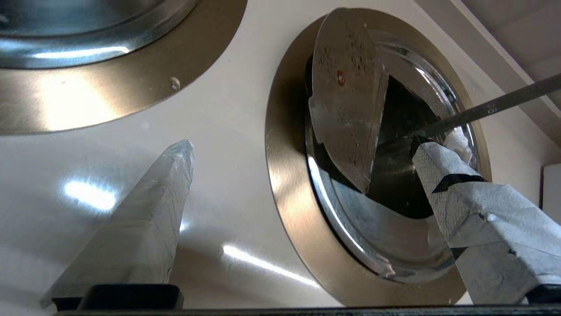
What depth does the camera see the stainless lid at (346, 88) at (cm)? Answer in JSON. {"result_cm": 22.7}
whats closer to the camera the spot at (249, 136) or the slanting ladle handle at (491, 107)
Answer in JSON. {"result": "spot at (249, 136)"}
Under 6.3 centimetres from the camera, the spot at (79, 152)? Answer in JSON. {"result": false}
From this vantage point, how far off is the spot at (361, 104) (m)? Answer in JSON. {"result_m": 0.240}
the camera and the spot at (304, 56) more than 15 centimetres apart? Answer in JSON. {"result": true}
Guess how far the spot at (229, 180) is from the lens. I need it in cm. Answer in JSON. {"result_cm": 18.7}
